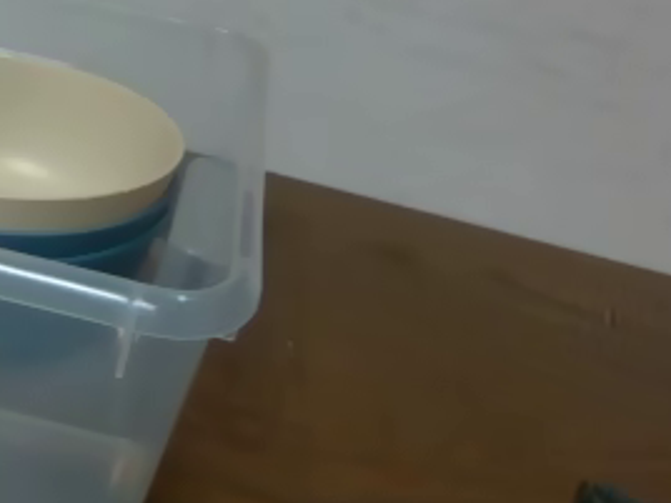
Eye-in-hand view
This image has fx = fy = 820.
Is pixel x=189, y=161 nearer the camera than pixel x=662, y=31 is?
yes

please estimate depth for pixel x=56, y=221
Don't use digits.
twenty-nine centimetres

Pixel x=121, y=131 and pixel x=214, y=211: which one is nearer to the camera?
pixel x=214, y=211

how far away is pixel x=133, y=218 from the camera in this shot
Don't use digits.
thirty-one centimetres

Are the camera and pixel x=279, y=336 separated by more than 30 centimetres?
yes

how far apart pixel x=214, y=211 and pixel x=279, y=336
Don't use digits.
sixteen centimetres

